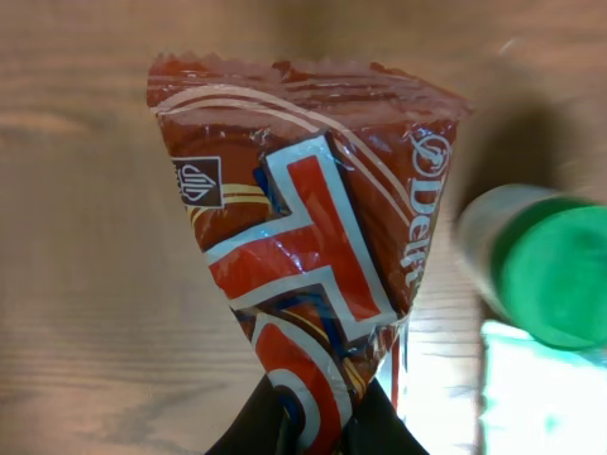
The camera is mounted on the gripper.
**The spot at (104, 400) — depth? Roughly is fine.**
298 millimetres

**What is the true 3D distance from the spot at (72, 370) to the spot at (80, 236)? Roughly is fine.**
100 millimetres

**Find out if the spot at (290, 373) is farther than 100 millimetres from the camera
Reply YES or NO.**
NO

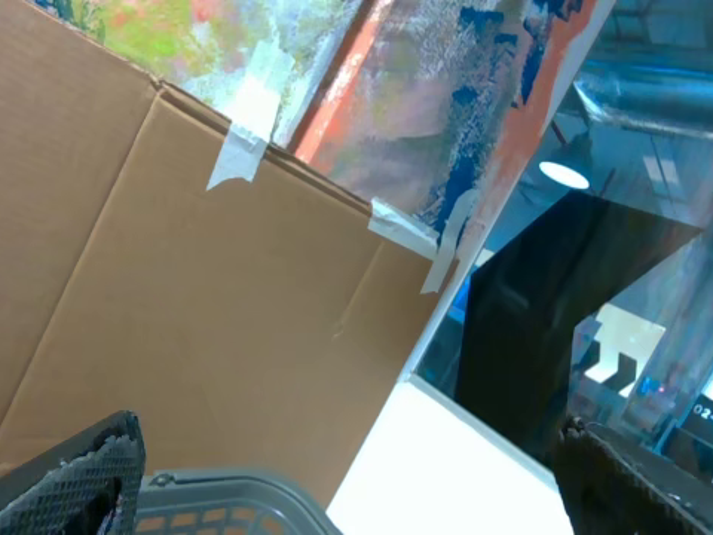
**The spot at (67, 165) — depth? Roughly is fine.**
407 millimetres

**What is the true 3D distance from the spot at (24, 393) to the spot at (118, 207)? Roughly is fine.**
203 millimetres

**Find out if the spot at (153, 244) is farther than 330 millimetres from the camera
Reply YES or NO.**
YES

